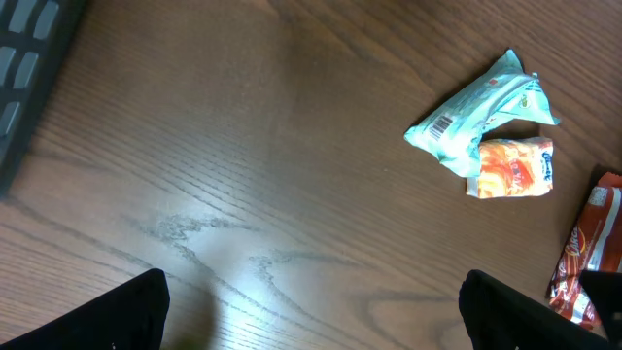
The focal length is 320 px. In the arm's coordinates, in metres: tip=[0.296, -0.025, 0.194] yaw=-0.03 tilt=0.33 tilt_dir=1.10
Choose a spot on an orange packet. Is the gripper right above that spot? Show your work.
Orange packet: pixel (517, 160)
Spot straight below the gripper: (280, 178)
Offset right in the picture ≈ 0.218 m
Offset up in the picture ≈ 0.020 m
Picture right, in the arm's axes = (cos(yaw), sin(yaw)) = (cos(-0.03), sin(-0.03)) = (1.000, -0.030)
Picture up, in the arm's axes = (-sin(yaw), cos(yaw)) = (0.030, 1.000)
Move = offset right · picture right + offset up · picture up = 0.218 · (1.000, -0.030) + 0.020 · (0.030, 1.000) = (0.219, 0.013) m
New position = tip + move = (0.296, -0.025) + (0.219, 0.013) = (0.515, -0.012) m
Distance to move = √(0.219² + 0.013²) = 0.219 m
Lined up (within 0.02 m)? 0.219 ≥ 0.02, so no
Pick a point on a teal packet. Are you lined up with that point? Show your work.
Teal packet: pixel (503, 97)
Spot straight below the gripper: (280, 178)
Offset right in the picture ≈ 0.183 m
Offset up in the picture ≈ 0.075 m
Picture right, in the arm's axes = (cos(yaw), sin(yaw)) = (cos(-0.03), sin(-0.03)) = (1.000, -0.030)
Picture up, in the arm's axes = (-sin(yaw), cos(yaw)) = (0.030, 1.000)
Move = offset right · picture right + offset up · picture up = 0.183 · (1.000, -0.030) + 0.075 · (0.030, 1.000) = (0.185, 0.070) m
New position = tip + move = (0.296, -0.025) + (0.185, 0.070) = (0.481, 0.045) m
Distance to move = √(0.185² + 0.070²) = 0.198 m
Lined up (within 0.02 m)? 0.198 ≥ 0.02, so no
